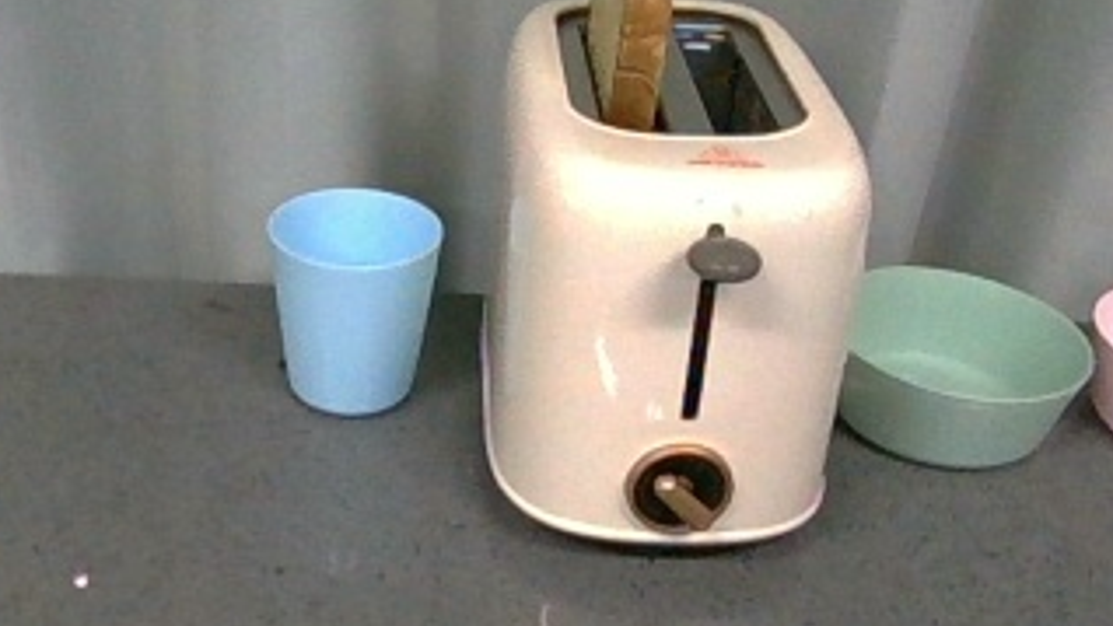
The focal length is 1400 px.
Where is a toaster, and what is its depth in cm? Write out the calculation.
Location: (680, 260)
Opposite edges: (497, 256), (856, 290)
Apparent size = sqrt((856 - 497)**2 + (290 - 256)**2) = 361 px
Physical size ~ 13.2 cm
Depth = focal length * physical size / apparent size = 1400 * 13.2 / 361 = 51.2 cm
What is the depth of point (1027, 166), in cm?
72.3
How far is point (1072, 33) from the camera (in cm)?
68.0
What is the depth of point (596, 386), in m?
0.518
